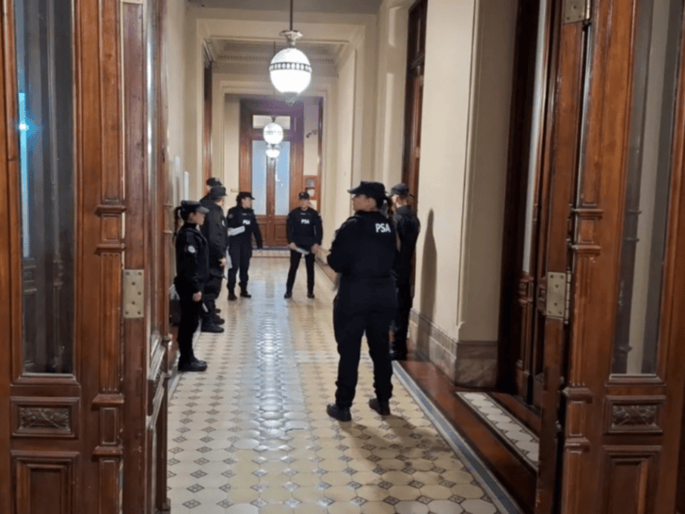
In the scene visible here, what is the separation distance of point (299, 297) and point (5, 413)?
285 inches

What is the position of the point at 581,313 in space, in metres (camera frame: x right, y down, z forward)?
(0.82, 0.20, 2.20)

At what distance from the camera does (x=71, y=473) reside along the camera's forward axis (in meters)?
2.01

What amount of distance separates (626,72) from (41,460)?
2293mm

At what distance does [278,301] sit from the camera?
28.6 feet

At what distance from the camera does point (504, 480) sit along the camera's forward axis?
133 inches

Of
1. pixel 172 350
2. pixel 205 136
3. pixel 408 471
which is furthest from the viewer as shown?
pixel 205 136

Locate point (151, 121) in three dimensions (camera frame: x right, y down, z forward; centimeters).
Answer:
(-69, -49, 221)

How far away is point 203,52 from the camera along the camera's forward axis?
368 inches

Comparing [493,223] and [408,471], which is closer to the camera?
[408,471]

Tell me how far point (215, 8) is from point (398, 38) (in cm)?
251

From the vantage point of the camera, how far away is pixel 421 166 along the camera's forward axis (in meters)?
6.19

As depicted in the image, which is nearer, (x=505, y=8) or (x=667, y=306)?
(x=667, y=306)

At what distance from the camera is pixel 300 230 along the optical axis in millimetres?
8567

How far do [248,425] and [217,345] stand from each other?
2.21 meters

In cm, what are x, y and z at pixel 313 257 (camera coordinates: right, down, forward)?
(-42, 1, 908)

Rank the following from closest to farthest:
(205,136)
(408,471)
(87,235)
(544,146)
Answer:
1. (87,235)
2. (408,471)
3. (544,146)
4. (205,136)

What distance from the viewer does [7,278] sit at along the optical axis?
1891 millimetres

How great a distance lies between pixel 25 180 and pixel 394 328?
4227mm

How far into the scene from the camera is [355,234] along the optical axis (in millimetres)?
3951

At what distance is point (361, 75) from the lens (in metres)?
8.67

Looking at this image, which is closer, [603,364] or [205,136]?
[603,364]

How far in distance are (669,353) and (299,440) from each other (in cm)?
227
